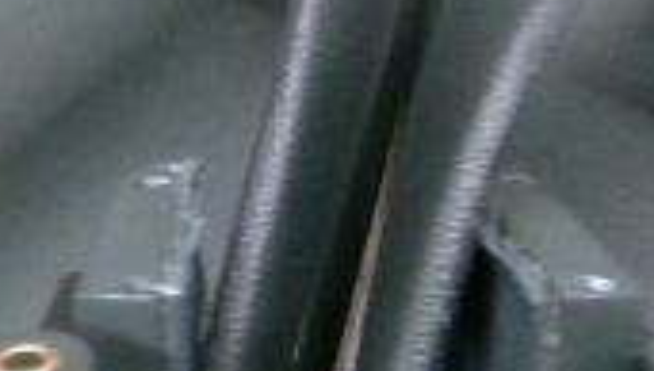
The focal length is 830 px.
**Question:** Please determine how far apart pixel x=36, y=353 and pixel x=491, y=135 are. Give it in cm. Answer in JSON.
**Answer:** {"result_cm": 4.9}

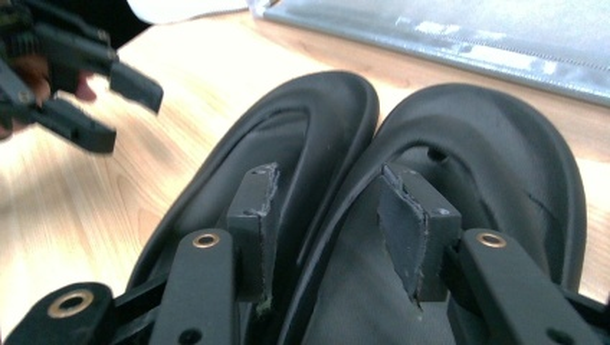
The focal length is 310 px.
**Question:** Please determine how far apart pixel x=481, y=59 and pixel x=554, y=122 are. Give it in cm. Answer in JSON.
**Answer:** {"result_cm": 7.0}

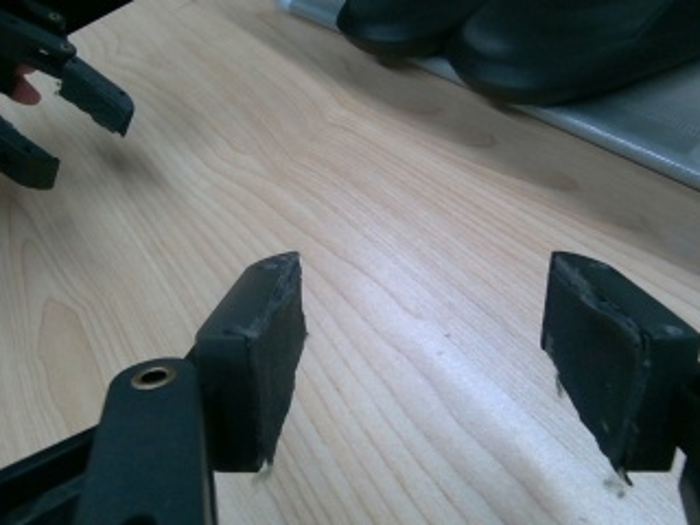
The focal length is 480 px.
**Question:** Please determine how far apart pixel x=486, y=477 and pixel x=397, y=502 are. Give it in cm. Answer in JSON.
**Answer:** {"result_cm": 3.0}

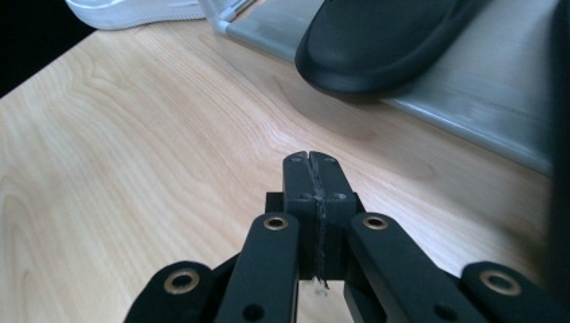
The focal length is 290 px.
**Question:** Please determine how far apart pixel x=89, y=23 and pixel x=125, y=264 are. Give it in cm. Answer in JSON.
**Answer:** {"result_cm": 33.5}

